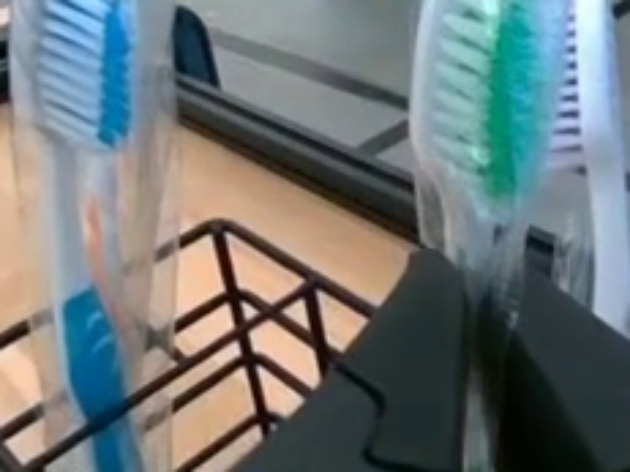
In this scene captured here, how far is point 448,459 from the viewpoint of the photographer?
2.46 inches

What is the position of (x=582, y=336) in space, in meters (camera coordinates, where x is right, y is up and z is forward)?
(0.025, -0.009, 0.081)

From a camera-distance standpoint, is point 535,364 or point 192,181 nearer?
point 535,364

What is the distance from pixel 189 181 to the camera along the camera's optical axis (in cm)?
45.5

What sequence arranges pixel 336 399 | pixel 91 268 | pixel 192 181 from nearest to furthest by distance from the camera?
1. pixel 336 399
2. pixel 91 268
3. pixel 192 181

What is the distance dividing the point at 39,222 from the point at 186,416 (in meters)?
0.179

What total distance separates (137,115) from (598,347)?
80mm

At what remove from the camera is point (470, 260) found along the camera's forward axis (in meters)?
0.098

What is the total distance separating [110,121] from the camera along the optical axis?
13.0cm

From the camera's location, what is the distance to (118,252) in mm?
154

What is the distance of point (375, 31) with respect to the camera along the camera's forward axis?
2.802 m

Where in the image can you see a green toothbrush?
(481, 96)

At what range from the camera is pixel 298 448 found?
0.208 feet

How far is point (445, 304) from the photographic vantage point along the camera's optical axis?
89 mm

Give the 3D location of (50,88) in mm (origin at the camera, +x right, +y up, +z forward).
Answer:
(-37, 21, 127)

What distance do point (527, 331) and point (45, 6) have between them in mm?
79

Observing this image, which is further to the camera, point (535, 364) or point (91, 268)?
point (91, 268)

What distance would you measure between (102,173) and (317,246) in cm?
25.3
